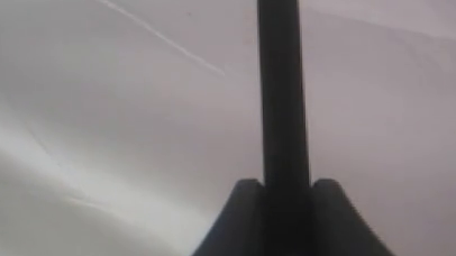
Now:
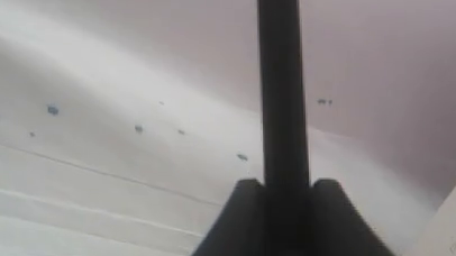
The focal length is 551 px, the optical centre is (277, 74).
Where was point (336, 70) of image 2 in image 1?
[415, 233]
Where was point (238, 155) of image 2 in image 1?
out of view
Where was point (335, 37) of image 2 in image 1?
[411, 203]
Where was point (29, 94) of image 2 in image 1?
out of view
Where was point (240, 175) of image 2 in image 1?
out of view
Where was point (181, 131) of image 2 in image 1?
out of view
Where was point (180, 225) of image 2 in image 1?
out of view
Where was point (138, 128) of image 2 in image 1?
out of view
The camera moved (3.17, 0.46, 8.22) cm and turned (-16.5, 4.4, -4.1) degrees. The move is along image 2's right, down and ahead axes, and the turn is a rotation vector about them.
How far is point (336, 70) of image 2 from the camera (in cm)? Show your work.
Same point in image 1: (415, 233)
Lens distortion: small
Without the rotation = (415, 233) rotated by (16.5, -4.4, 4.1) degrees = (360, 76)
Parallax in x = 360 - 336 = 24 px
Pixels from centre = 360 - 277 = 83 px
Depth = (focal length × move right - pixels from centre × move ahead) / parallax = (551 × 3.17 - 83 × 8.22) / 24 = (1746.67 - 682.26) / 24 = 1064.41 / 24 = 44.4 cm
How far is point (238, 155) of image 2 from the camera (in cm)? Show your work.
Same point in image 1: out of view, so can't triangulate
Estimated depth ≈ 52.1 cm
